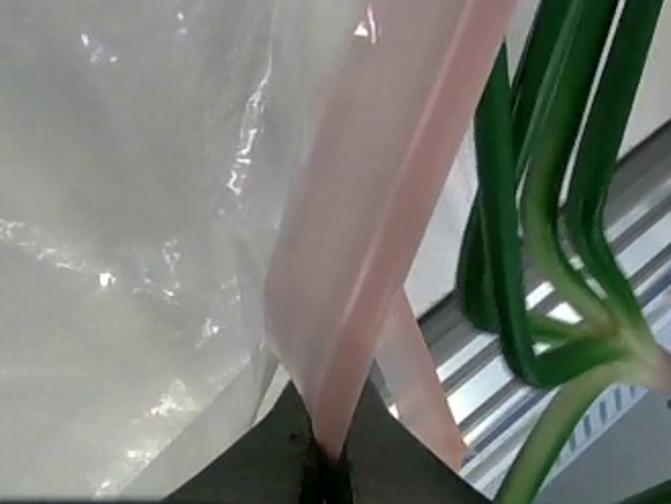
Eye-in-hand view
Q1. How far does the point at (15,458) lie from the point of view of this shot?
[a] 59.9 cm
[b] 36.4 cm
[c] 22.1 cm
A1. c

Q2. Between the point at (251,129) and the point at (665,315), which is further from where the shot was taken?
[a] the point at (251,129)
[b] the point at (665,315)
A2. b

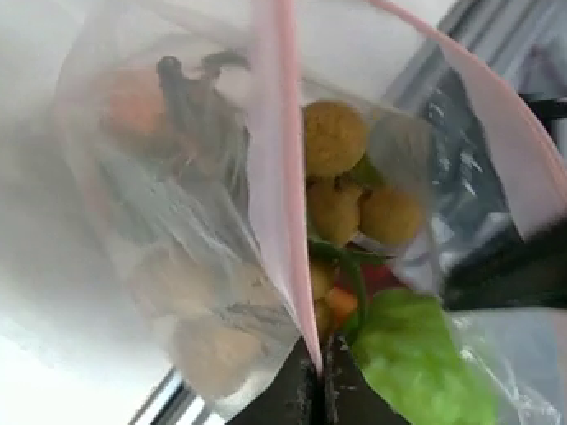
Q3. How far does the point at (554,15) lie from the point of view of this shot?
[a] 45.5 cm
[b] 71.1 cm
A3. b

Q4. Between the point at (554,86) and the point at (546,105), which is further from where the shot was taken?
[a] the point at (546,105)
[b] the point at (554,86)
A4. b

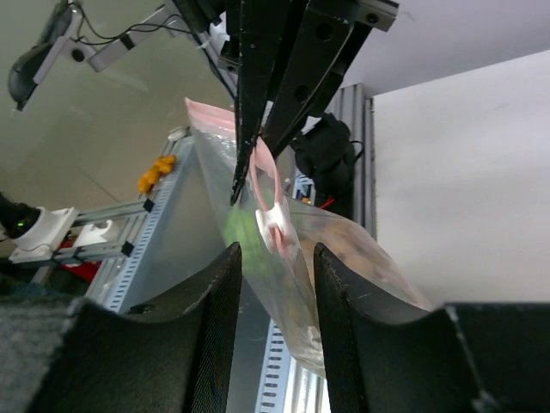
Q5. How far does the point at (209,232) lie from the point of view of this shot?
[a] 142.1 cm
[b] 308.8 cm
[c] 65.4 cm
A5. c

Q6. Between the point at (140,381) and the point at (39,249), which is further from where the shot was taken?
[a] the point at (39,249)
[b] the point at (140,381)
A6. a

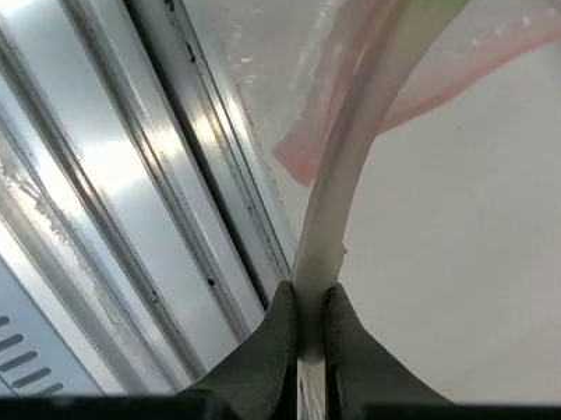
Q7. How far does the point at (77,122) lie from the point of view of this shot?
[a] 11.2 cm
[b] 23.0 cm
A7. b

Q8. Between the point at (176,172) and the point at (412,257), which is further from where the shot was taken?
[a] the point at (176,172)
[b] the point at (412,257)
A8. b

